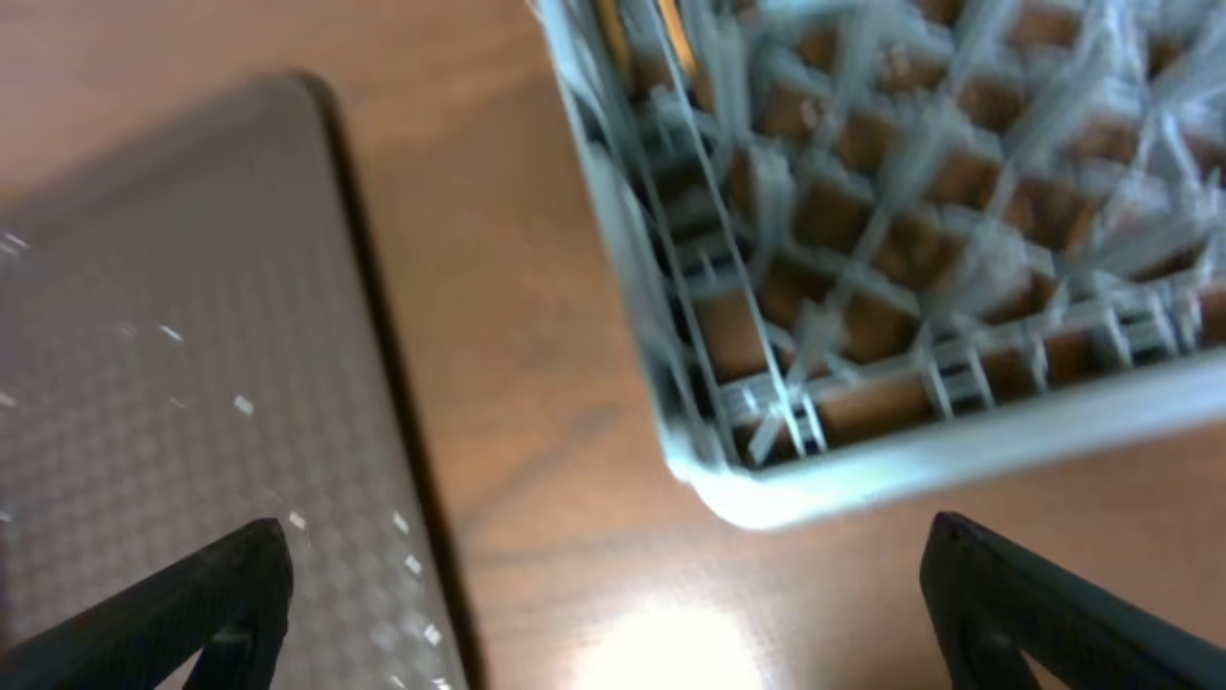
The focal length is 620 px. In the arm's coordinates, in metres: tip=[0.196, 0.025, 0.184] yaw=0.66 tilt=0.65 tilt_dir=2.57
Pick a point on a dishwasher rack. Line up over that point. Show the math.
Dishwasher rack: pixel (905, 179)
Where the gripper would land: (708, 501)
Gap right in the picture ≈ 0.088 m
Gap up in the picture ≈ 0.139 m
Picture right, in the arm's axes = (cos(yaw), sin(yaw)) = (cos(0.66), sin(0.66)) = (0.790, 0.613)
Picture up, in the arm's axes = (-sin(yaw), cos(yaw)) = (-0.613, 0.790)
Move = gap right × picture right + gap up × picture up = 0.088 × (0.790, 0.613) + 0.139 × (-0.613, 0.790) = (-0.016, 0.164) m
Target = tip + move = (0.196, 0.025) + (-0.016, 0.164) = (0.180, 0.189) m
Length of the move = √((-0.016)² + 0.164²) = 0.165 m
Lined up before the move (within 0.02 m)? 0.165 ≥ 0.02, so no
